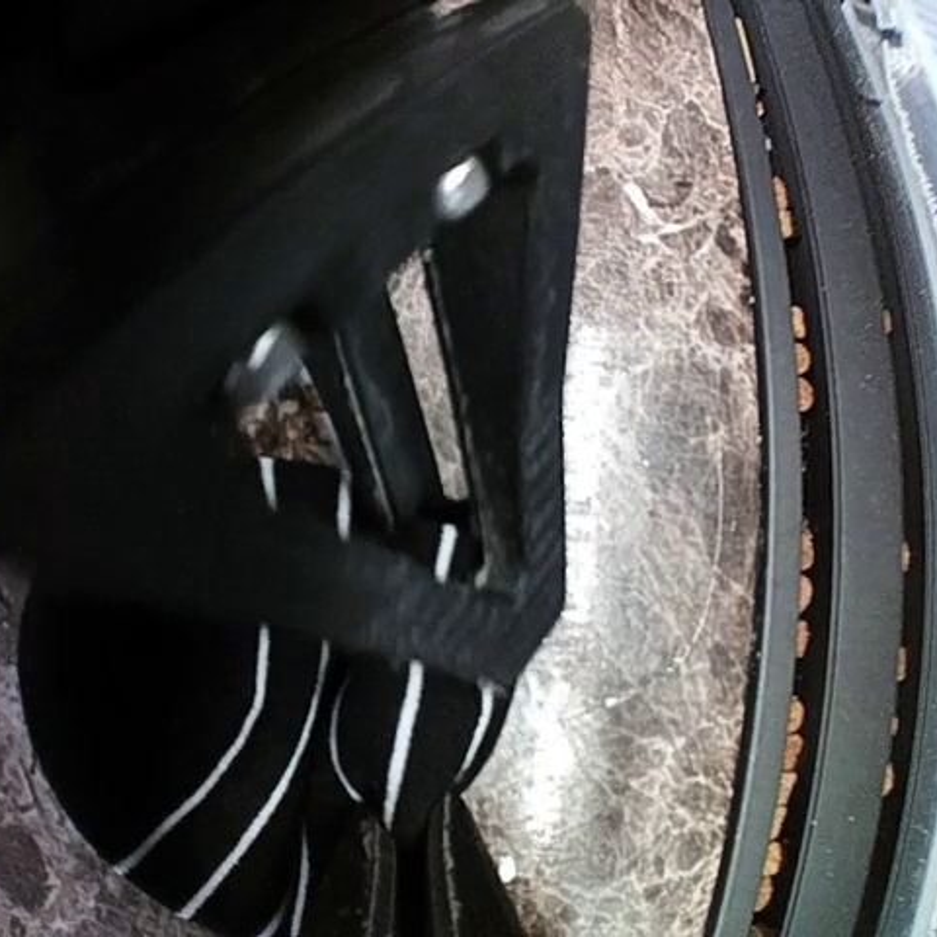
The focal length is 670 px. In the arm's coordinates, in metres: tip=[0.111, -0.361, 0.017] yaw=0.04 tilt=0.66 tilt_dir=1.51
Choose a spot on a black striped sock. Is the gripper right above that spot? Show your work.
Black striped sock: at (237, 781)
Where the gripper would land: (404, 803)
Offset right in the image ≈ -0.026 m
Offset up in the image ≈ 0.006 m
Image right, in the arm's axes = (cos(yaw), sin(yaw)) = (cos(0.04), sin(0.04)) = (0.999, 0.040)
Image up, in the arm's axes = (-sin(yaw), cos(yaw)) = (-0.040, 0.999)
Move = offset right × image right + offset up × image up = -0.026 × (0.999, 0.040) + 0.006 × (-0.040, 0.999) = (-0.026, 0.005) m
New position = tip + move = (0.111, -0.361) + (-0.026, 0.005) = (0.085, -0.356) m
Length of the move = √((-0.026)² + 0.005²) = 0.026 m
Lined up (within 0.02 m)? 0.026 ≥ 0.02, so no
